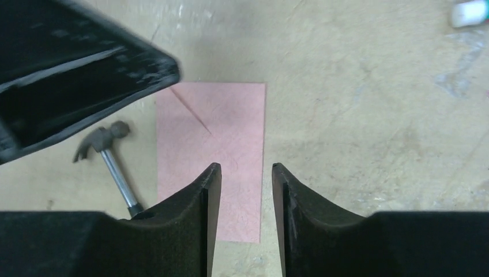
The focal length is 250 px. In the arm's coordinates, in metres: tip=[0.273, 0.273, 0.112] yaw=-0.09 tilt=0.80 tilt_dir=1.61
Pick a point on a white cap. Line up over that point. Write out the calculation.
White cap: at (469, 12)
Going straight down, the gripper lands at: (260, 166)
Offset right in the picture ≈ 0.167 m
Offset up in the picture ≈ 0.127 m
Picture right, in the arm's axes = (cos(yaw), sin(yaw)) = (cos(-0.09), sin(-0.09)) = (0.996, -0.090)
Picture up, in the arm's axes = (-sin(yaw), cos(yaw)) = (0.090, 0.996)
Move = offset right * picture right + offset up * picture up = 0.167 * (0.996, -0.090) + 0.127 * (0.090, 0.996) = (0.178, 0.111) m
Goal = tip + move = (0.273, 0.273) + (0.178, 0.111) = (0.451, 0.384) m
Length of the move = sqrt(0.178^2 + 0.111^2) = 0.210 m
Lined up already (within 0.02 m)? 0.210 >= 0.02, so no
